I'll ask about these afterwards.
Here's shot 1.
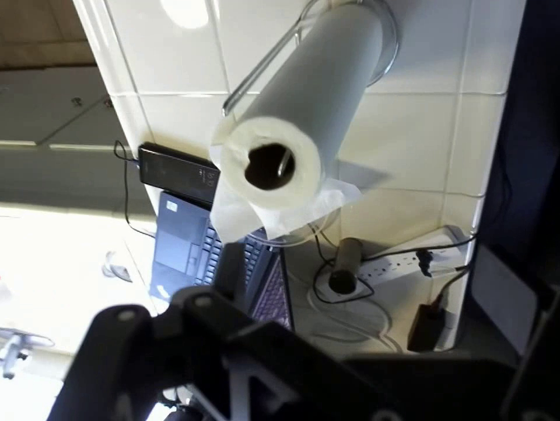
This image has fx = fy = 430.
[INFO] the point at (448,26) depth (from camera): 48 centimeters
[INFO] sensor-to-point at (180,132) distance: 68 centimeters
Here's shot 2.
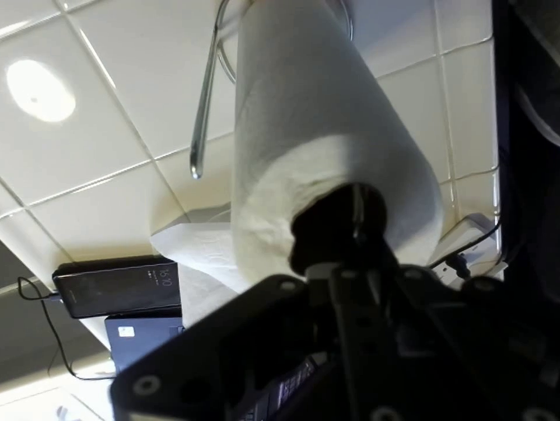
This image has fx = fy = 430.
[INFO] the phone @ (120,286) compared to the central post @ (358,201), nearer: the central post
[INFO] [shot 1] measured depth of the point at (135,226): 87 centimeters
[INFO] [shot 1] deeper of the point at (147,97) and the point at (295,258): the point at (295,258)
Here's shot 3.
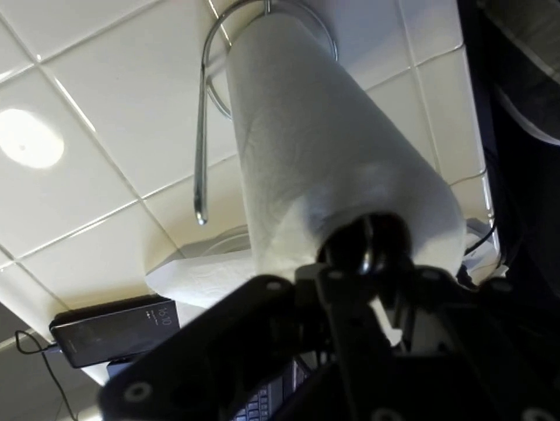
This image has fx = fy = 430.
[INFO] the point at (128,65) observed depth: 38 centimeters
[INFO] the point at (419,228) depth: 16 centimeters
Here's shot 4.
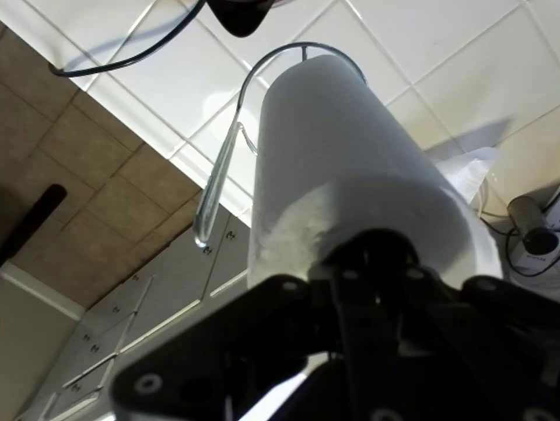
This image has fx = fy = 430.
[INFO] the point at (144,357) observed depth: 9 centimeters
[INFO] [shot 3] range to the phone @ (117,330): 52 centimeters
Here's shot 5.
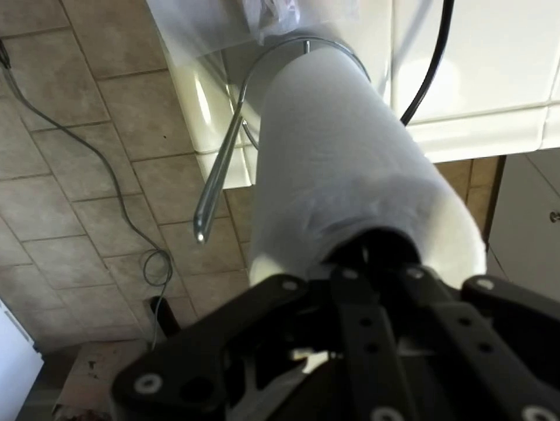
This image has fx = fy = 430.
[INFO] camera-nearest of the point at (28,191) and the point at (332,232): the point at (332,232)
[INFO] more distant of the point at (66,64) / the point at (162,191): the point at (162,191)
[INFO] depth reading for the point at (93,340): 222 centimeters
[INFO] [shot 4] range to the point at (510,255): 73 centimeters
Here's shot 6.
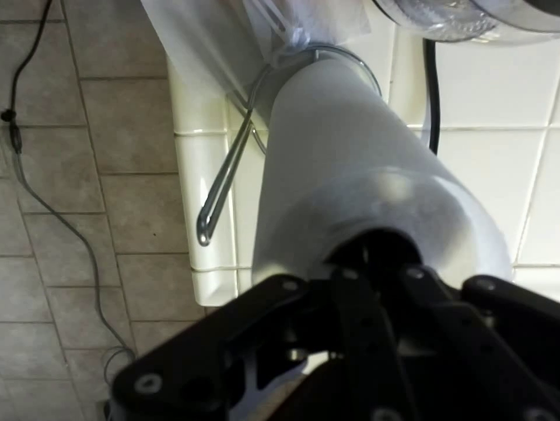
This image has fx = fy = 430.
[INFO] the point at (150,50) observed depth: 126 centimeters
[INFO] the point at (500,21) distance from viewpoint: 20 centimeters
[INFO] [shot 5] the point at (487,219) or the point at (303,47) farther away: the point at (487,219)
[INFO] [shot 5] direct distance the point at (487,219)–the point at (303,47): 154 centimeters
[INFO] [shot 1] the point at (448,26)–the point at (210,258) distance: 57 centimeters
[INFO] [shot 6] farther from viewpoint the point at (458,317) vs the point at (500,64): the point at (500,64)
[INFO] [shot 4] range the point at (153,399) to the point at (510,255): 77 centimeters
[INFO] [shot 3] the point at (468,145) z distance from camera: 48 centimeters
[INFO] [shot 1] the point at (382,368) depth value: 9 centimeters
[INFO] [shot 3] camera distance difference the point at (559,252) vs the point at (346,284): 75 centimeters
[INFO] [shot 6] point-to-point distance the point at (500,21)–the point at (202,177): 30 centimeters
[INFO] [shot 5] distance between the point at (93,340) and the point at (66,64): 147 centimeters
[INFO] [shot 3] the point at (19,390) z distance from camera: 72 centimeters
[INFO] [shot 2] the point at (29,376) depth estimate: 65 centimeters
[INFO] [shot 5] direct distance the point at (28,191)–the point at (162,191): 52 centimeters
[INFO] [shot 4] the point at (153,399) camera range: 8 centimeters
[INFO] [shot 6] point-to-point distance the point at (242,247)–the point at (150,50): 100 centimeters
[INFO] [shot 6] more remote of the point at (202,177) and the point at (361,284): the point at (202,177)
